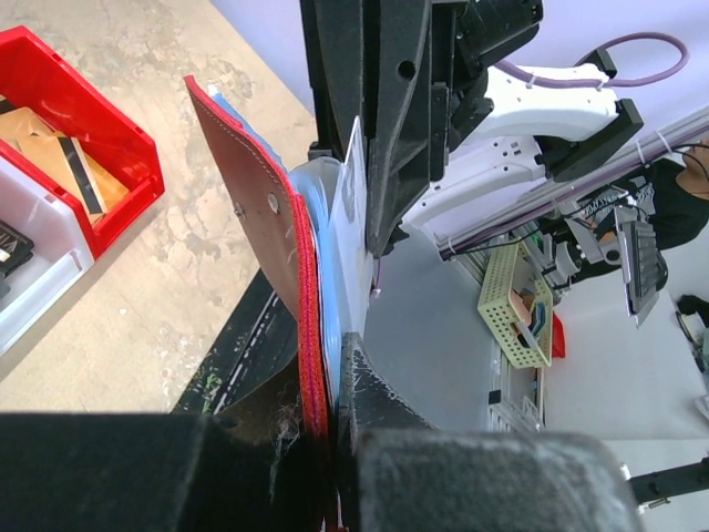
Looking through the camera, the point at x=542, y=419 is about 2.999 meters away.
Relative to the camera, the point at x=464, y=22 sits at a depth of 0.258 meters.
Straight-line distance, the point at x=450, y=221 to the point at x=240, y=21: 0.561 meters.
